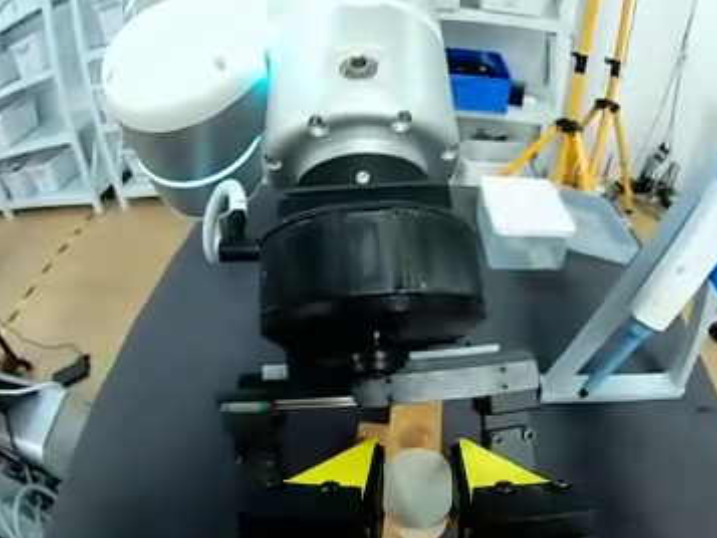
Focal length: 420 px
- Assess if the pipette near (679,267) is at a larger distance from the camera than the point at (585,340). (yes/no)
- No
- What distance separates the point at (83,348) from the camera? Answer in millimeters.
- 1470 millimeters
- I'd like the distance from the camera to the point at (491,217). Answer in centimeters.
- 49.8 centimeters
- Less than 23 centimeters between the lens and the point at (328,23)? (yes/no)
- Yes
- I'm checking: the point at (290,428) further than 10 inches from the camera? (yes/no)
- Yes
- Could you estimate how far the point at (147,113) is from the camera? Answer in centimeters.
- 20.2 centimeters
